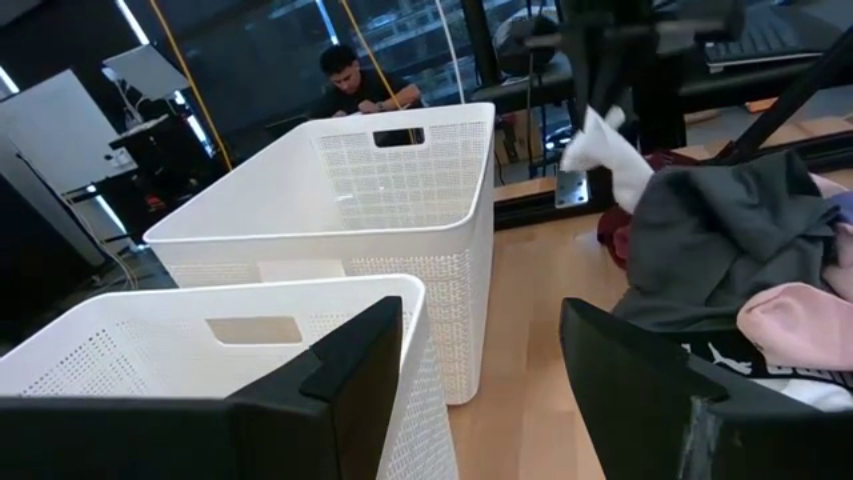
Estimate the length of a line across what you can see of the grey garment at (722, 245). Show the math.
Physical size ≈ 14.9 cm
Endpoints: (712, 167), (734, 328)
Apparent size = √((734 − 712)² + (328 − 167)²) = 162 px
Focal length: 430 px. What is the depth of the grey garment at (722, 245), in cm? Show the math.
Distance from the camera = focal length × physical size / apparent size = 430 × 14.9 / 162 = 39.5 cm
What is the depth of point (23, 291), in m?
3.141
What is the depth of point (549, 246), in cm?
64.0
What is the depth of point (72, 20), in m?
3.391
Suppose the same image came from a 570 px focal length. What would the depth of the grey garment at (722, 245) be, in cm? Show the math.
Distance from the camera = focal length × physical size / apparent size = 570 × 14.9 / 162 = 52.4 cm
